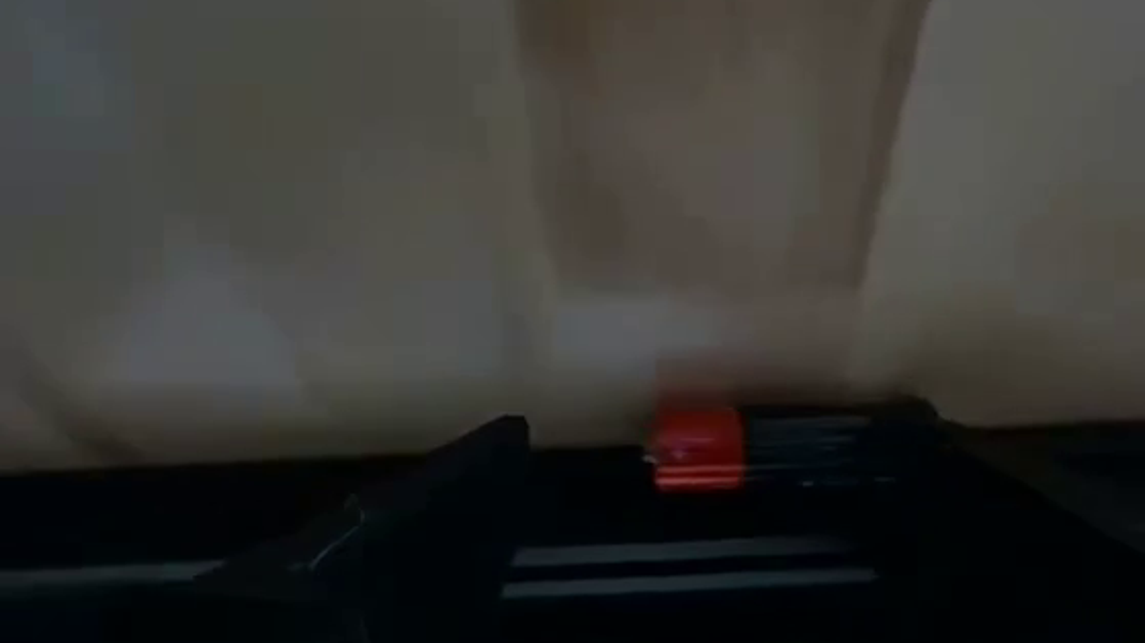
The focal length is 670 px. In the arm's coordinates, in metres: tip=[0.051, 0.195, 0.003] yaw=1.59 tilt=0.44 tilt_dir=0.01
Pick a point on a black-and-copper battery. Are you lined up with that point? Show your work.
Black-and-copper battery: pixel (726, 447)
Spot straight below the gripper: (723, 429)
Error right in the picture ≈ 0.000 m
Error up in the picture ≈ -0.003 m
Picture right, in the arm's axes = (cos(yaw), sin(yaw)) = (cos(1.59), sin(1.59)) = (-0.019, 1.000)
Picture up, in the arm's axes = (-sin(yaw), cos(yaw)) = (-1.000, -0.019)
Move = error right × picture right + error up × picture up = 0.000 × (-0.019, 1.000) + (-0.003) × (-1.000, -0.019) = (0.003, 0.000) m
Target = tip + move = (0.051, 0.195) + (0.003, 0.000) = (0.054, 0.195) m
Length of the move = √(0.003² + 0.000²) = 0.003 m
Lined up (within 0.02 m)? 0.003 < 0.02, so yes
